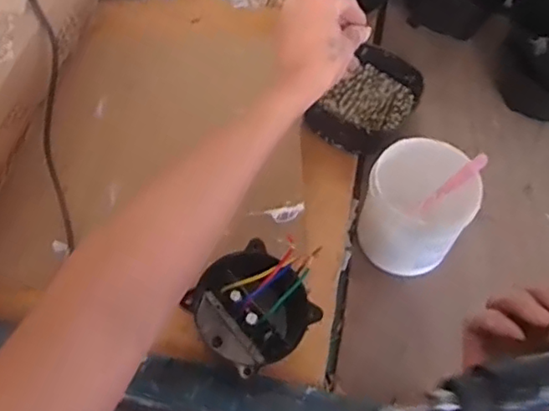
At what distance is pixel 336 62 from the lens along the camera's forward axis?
20.65 inches

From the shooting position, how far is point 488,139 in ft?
2.28

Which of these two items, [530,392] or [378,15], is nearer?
[530,392]

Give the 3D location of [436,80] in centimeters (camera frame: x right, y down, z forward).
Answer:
(20.1, -15.6, 74.3)

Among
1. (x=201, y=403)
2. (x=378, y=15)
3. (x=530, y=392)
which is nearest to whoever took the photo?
(x=530, y=392)

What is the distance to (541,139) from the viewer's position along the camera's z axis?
714 millimetres

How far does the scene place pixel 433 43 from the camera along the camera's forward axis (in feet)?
2.54

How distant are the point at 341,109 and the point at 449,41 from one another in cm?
21.2

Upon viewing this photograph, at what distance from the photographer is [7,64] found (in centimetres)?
52.1

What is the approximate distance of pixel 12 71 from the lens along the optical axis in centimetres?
52.7

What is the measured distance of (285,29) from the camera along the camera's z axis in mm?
520

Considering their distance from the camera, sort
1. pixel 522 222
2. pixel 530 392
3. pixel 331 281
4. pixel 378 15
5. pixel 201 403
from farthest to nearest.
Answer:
pixel 378 15, pixel 522 222, pixel 331 281, pixel 201 403, pixel 530 392

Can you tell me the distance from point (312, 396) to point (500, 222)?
0.940ft

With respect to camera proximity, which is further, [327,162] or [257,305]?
[327,162]

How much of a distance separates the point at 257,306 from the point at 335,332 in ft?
0.32

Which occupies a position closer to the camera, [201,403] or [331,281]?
[201,403]

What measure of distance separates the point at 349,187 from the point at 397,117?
98 millimetres

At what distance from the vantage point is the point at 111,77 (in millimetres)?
666

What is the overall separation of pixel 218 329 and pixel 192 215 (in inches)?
6.50

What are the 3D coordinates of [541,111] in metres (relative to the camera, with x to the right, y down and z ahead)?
(0.301, -0.106, 0.679)

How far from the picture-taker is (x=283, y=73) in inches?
19.76

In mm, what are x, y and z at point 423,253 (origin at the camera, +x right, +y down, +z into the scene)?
(141, 45, 562)

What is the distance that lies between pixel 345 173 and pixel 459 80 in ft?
0.73
